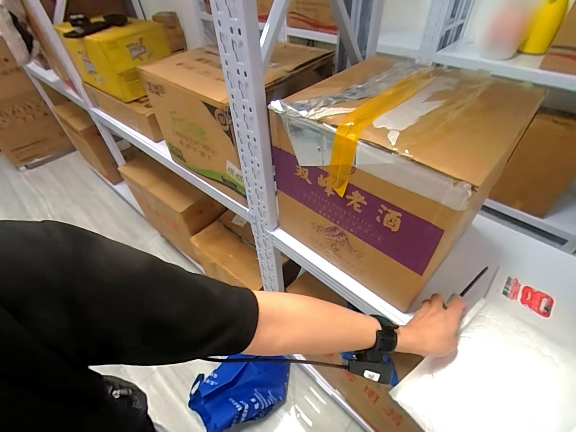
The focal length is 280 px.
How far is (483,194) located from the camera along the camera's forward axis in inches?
22.35

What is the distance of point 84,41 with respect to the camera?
103.6cm

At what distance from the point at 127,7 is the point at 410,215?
1.958m

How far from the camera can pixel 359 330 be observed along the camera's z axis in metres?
0.398

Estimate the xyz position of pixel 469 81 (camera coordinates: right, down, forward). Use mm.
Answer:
(315, -233, 494)

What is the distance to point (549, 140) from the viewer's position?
157.7 cm

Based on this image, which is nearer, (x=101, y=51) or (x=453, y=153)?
(x=453, y=153)

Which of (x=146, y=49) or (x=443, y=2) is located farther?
(x=443, y=2)

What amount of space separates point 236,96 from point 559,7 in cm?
187.0

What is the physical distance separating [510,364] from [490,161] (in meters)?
0.341

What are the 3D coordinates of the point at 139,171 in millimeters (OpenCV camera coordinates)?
(-800, -237, 1527)

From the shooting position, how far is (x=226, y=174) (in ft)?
2.521

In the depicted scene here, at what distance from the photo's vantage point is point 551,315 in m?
0.544

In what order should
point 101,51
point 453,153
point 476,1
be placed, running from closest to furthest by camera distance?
point 453,153
point 101,51
point 476,1

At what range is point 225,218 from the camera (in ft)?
4.710

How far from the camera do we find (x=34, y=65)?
78.13 inches

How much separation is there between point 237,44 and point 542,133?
1885 millimetres

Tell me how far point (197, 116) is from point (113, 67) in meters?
0.618

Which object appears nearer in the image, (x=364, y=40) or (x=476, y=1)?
(x=364, y=40)

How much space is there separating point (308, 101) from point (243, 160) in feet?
0.790

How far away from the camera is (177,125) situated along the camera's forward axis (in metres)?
0.805

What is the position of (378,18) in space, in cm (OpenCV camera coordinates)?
(21.4, -46.9, 67.4)

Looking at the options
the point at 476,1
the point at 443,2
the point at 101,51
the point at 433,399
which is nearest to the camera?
the point at 433,399
